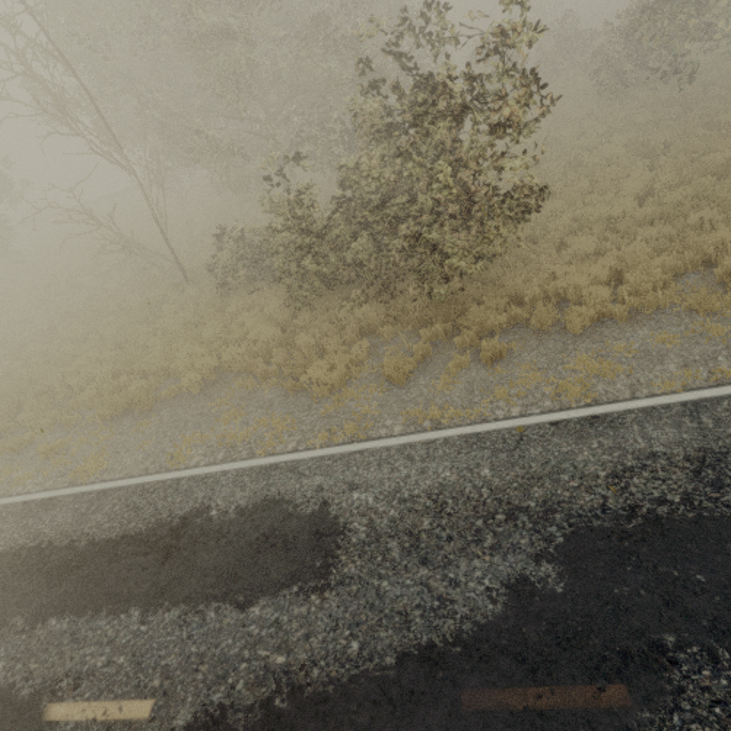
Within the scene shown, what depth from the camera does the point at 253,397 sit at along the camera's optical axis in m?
10.3

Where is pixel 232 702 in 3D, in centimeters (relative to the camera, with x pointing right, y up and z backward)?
(-146, -366, -534)

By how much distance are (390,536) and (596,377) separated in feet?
14.4

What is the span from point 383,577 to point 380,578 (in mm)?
40

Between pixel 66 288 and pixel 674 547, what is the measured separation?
79.7ft

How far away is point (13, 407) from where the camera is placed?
12511mm

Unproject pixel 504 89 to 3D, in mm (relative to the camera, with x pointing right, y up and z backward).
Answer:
(2099, 4195, -6860)

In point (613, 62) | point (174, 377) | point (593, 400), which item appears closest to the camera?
point (593, 400)

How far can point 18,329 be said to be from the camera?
17.7 meters

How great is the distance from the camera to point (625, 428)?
6827 mm

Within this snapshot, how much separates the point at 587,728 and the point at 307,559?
348 centimetres

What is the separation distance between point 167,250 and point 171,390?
1175 cm

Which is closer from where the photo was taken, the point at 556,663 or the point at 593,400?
the point at 556,663

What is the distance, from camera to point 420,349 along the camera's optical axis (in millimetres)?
9634

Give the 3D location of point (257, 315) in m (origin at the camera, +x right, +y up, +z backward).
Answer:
(-3.11, 1.45, -13.24)

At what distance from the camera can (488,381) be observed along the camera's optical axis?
28.3ft

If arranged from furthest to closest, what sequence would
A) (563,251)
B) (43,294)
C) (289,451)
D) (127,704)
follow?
(43,294), (563,251), (289,451), (127,704)

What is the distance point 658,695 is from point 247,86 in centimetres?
1787

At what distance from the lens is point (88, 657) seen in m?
6.22

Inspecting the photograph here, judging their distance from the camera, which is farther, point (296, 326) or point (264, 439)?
point (296, 326)

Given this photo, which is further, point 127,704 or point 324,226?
point 324,226

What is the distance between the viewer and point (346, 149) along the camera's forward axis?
740 inches

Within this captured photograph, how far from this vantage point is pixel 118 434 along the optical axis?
10603mm
